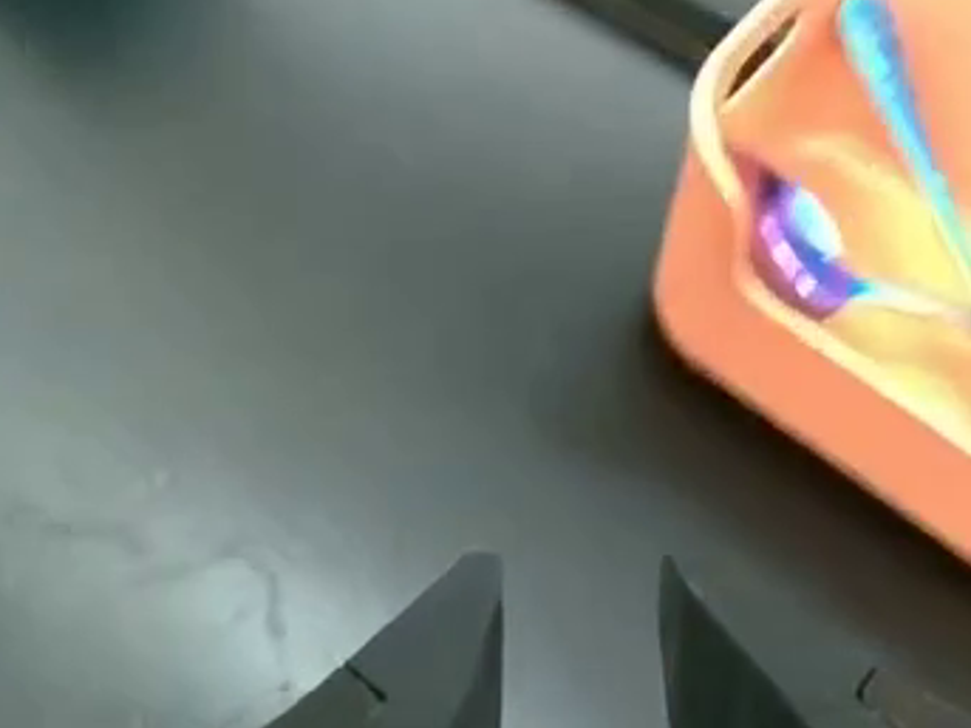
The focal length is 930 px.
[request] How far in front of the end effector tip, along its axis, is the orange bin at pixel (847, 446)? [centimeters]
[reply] 13.7
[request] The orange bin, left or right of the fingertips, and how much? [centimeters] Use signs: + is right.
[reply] 8.5
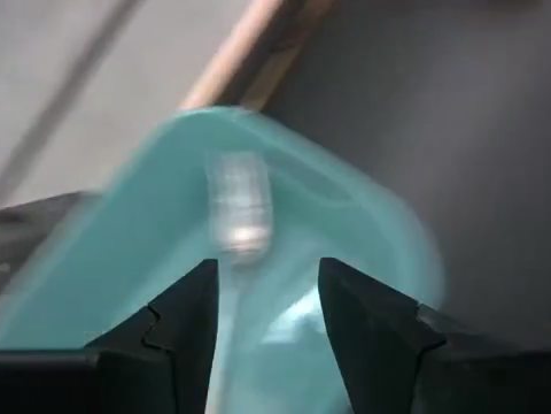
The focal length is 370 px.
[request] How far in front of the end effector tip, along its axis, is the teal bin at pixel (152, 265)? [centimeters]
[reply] 11.0
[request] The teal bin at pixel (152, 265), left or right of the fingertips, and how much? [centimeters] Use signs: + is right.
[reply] -6.2
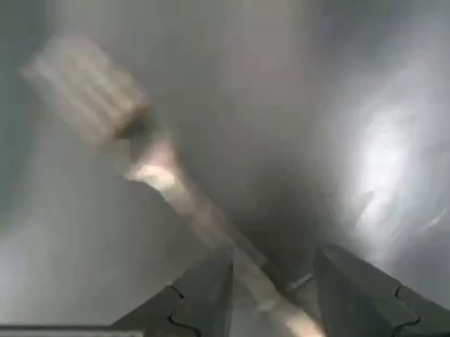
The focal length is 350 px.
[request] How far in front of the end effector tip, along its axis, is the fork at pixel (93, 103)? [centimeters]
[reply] 5.2
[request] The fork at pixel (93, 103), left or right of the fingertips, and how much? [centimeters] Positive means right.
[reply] -7.1
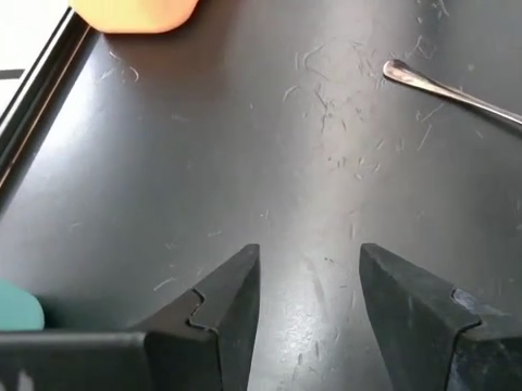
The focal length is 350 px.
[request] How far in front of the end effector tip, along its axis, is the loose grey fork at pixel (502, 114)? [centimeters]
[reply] 13.2
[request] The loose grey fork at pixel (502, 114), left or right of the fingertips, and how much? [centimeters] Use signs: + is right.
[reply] 13.3
